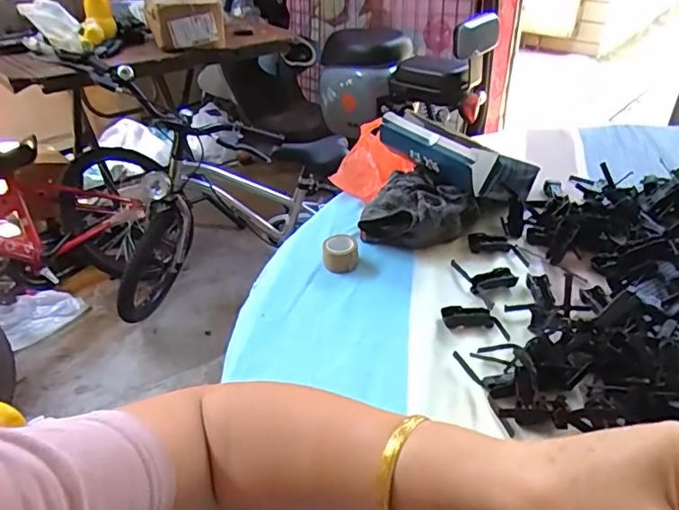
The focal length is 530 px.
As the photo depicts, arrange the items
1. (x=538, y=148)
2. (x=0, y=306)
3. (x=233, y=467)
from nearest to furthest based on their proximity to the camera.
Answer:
(x=233, y=467) → (x=538, y=148) → (x=0, y=306)

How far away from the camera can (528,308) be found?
0.499 m

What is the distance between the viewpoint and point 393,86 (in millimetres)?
2139

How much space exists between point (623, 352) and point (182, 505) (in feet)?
1.120

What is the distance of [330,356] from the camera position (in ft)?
1.541

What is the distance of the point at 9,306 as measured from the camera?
5.754 ft

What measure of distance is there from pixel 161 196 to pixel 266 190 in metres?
0.314

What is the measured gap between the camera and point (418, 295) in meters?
0.522

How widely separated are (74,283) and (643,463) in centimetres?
202.7

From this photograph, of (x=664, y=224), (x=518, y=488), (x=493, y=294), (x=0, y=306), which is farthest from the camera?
(x=0, y=306)

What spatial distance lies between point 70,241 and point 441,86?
139.4 cm

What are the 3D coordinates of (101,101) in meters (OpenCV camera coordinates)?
(-0.929, -0.602, 2.062)

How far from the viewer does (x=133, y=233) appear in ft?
6.576

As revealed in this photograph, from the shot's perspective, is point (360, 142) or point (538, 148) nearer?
point (360, 142)

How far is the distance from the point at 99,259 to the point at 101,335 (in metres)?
0.271

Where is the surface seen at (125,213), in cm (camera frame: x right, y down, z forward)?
(-78.8, -15.4, 194.1)

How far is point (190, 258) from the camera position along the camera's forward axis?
2160mm

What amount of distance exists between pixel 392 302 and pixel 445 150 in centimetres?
18.1

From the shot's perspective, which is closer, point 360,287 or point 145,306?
point 360,287

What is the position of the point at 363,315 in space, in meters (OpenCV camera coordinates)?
(0.023, 0.058, 0.509)

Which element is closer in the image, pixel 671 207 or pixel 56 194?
pixel 671 207

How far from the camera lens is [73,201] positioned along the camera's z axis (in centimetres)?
185.4

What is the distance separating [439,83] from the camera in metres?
1.947
